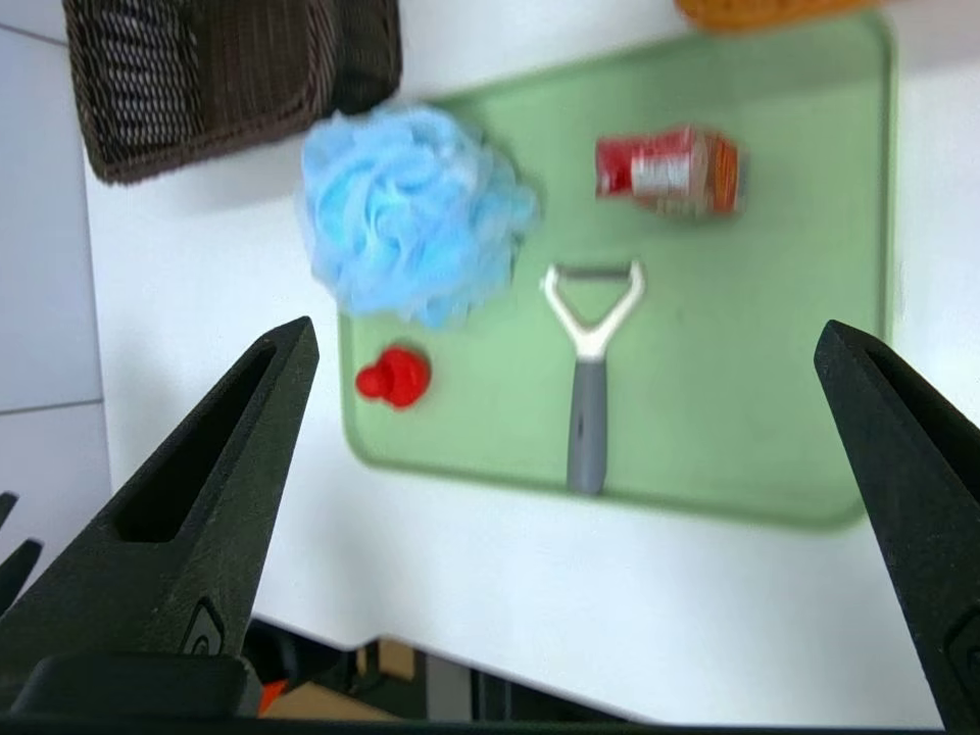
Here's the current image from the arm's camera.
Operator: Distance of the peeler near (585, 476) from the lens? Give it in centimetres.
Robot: 40.0 centimetres
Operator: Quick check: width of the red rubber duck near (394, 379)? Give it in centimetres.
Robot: 4.5 centimetres
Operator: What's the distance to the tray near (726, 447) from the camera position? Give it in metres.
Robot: 0.372 metres
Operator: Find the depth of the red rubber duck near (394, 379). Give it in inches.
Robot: 18.7 inches
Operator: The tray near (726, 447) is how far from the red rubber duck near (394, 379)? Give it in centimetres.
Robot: 23.0 centimetres
